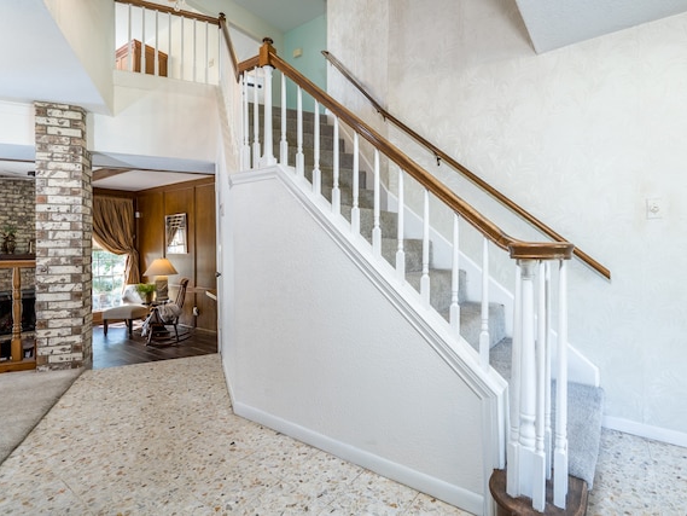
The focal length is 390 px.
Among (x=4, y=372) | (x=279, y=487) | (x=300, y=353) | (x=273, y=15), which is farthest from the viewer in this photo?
(x=273, y=15)

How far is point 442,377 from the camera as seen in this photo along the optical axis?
1730mm

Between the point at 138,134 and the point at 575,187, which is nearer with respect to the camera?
the point at 575,187

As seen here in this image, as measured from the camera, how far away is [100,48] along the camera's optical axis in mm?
3415

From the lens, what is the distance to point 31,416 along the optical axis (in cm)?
277

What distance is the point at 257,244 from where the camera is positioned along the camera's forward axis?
8.27 feet

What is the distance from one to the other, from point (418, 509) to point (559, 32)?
264 centimetres

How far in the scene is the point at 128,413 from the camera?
281 cm

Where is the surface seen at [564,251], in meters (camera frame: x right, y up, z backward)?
(0.78, 0.02, -1.36)

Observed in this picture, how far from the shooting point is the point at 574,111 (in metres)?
2.36

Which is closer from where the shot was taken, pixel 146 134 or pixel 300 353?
pixel 300 353

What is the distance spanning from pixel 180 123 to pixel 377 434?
3700 millimetres

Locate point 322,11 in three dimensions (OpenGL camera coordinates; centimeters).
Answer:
(-28, 347, -558)

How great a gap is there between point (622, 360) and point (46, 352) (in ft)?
15.1

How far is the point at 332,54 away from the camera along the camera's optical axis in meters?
4.09

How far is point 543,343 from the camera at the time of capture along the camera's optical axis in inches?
55.0

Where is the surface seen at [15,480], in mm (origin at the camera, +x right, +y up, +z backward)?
(-1615, -1096, -2021)

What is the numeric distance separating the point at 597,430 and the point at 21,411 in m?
3.62

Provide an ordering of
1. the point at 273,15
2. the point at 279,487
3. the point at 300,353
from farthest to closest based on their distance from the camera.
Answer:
1. the point at 273,15
2. the point at 300,353
3. the point at 279,487

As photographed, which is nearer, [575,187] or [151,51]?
[575,187]

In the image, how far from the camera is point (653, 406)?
2185 millimetres

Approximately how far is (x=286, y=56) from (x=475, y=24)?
160 inches

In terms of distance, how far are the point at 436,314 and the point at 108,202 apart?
8.20 metres
